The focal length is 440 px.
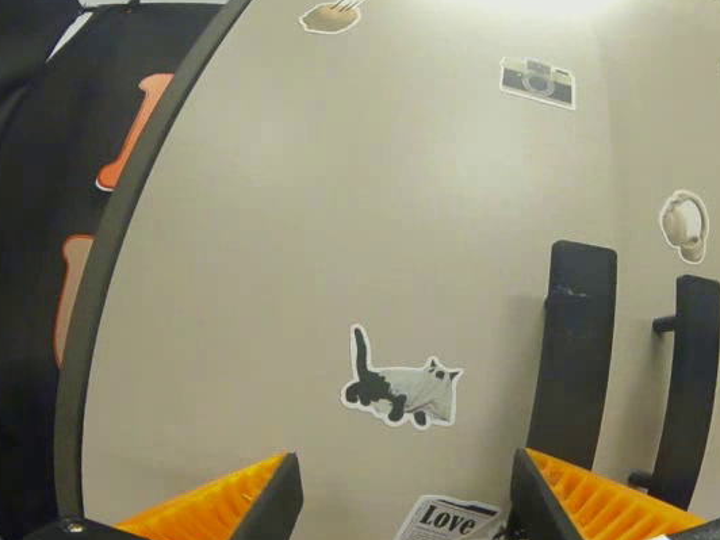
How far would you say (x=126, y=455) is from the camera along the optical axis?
0.555ft

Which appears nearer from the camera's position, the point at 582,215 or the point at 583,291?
the point at 583,291

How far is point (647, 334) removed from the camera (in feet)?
0.605

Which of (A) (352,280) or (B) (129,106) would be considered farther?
(B) (129,106)

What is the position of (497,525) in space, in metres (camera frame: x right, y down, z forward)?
(0.060, 0.138, 0.163)

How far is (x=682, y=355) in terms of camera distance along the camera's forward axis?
149mm

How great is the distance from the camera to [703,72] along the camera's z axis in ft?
0.778

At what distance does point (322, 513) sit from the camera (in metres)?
0.166

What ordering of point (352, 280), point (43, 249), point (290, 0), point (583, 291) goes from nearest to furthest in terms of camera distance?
point (583, 291) < point (352, 280) < point (290, 0) < point (43, 249)

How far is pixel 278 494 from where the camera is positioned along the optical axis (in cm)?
12.3

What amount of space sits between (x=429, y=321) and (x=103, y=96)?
35.11 inches

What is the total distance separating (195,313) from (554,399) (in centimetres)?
15.7

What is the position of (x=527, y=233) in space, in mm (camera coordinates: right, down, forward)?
(81, -20, 199)

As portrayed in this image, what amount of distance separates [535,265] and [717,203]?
150 millimetres

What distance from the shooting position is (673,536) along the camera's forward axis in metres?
0.061

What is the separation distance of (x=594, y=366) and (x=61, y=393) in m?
0.245

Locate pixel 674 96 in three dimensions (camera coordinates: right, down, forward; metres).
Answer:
(0.224, -0.141, 0.227)

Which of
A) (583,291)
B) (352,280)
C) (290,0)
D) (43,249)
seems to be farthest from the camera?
(43,249)

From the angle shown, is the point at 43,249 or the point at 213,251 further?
the point at 43,249

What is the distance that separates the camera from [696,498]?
157 mm

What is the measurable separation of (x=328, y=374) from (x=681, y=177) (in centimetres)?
24.3

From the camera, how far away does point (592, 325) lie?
0.494 feet

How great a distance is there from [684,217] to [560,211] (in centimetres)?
8.8
